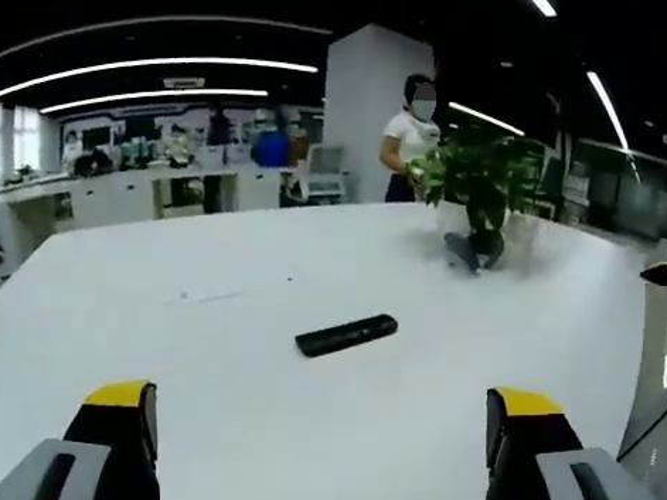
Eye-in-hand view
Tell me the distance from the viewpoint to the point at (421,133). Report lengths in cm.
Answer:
155.2 cm
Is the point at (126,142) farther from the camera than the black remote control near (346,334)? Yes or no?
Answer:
Yes
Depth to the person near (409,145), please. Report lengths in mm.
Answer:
1566 mm
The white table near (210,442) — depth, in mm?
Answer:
227 mm
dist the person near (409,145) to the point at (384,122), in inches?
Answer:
49.8 in
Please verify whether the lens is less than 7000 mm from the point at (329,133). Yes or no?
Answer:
Yes
